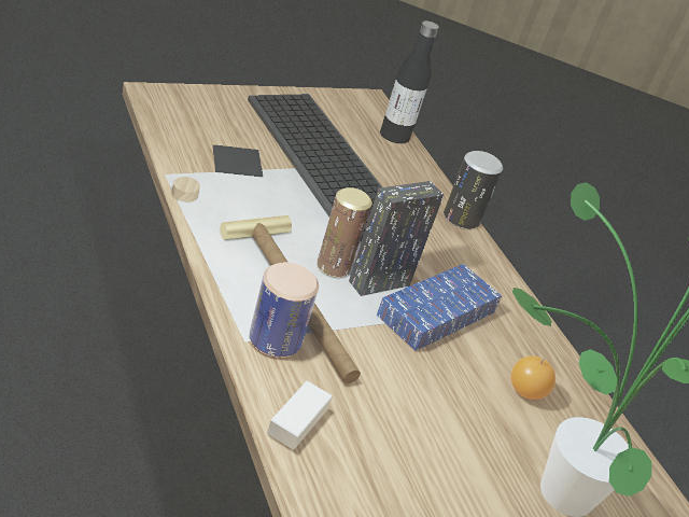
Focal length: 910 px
Report the point-to-point distance between the block @ (299, 415) and the hammer @ (275, 255). Give it in meters. 0.31
Tell me the distance from the camera to the hammer @ (275, 255). Give it in meters. 1.35
Please compute the straight-line distance between the keyboard @ (314, 147) and the box @ (395, 237). Give it in meters. 0.38
How far back from the lens is the keyboard @ (314, 147)? Give it in meters. 1.63
Could you check if the box @ (395, 237) is closer to the camera than 2 meters? Write 1 for yes and 0 for no. 1
